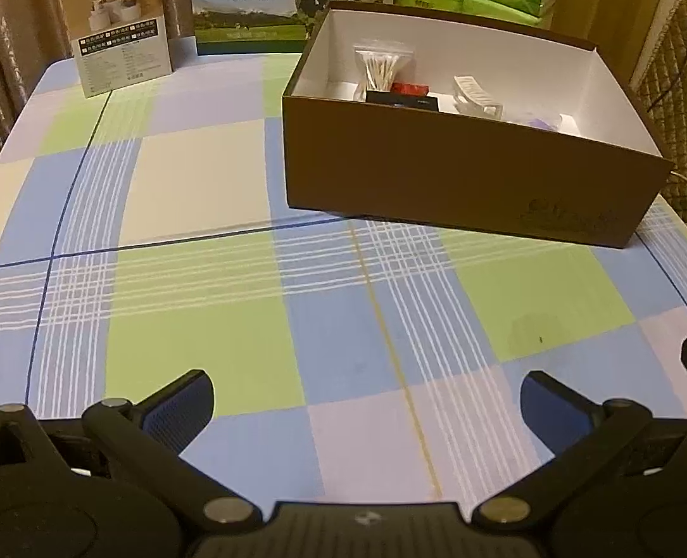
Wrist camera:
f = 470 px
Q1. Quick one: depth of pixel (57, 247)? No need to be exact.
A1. It's roughly 396 mm from the lens.

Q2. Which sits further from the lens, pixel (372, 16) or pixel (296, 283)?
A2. I'd go with pixel (372, 16).

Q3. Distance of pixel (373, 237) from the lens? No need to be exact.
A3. Estimated at 421 mm.

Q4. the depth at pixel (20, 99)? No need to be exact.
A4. It's 1291 mm away.

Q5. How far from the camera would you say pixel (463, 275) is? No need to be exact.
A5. 395 mm from the camera.

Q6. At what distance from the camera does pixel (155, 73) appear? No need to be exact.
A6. It's 578 mm away.

